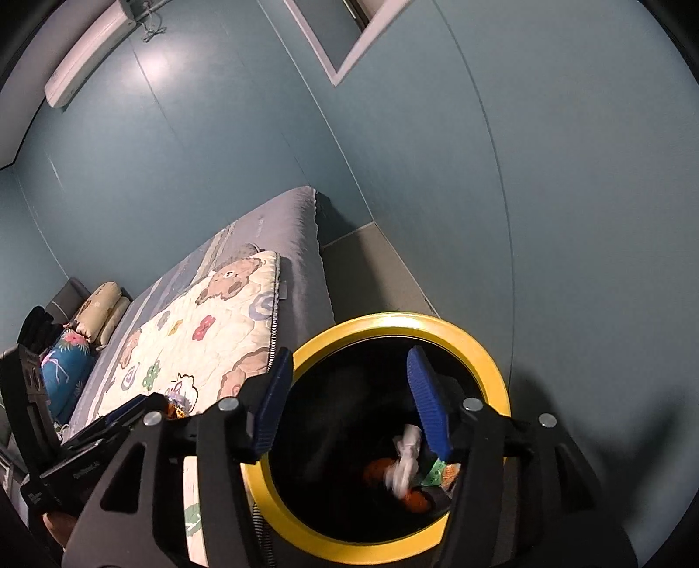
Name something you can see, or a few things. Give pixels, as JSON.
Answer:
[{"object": "white twisted tissue wad", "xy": [404, 459]}]

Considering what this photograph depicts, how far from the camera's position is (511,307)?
320mm

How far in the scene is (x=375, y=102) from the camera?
1.460ft

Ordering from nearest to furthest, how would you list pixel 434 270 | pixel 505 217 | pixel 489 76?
pixel 489 76
pixel 505 217
pixel 434 270

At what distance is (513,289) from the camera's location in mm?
297

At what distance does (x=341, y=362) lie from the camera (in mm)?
330

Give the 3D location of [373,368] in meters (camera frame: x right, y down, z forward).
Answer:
(0.030, 0.110, 0.332)

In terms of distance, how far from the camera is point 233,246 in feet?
3.683

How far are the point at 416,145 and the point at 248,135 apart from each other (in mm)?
1390

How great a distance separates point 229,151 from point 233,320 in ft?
4.424

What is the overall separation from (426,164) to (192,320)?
663 mm

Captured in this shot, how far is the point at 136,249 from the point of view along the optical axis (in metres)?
1.577

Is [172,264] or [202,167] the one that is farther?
[172,264]

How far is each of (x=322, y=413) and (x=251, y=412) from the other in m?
0.279

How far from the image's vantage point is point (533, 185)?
0.566ft

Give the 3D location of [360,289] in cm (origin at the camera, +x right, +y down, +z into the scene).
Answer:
(5.0, 3.2, 132.3)

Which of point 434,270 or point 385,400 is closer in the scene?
point 385,400

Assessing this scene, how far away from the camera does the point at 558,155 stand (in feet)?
0.416
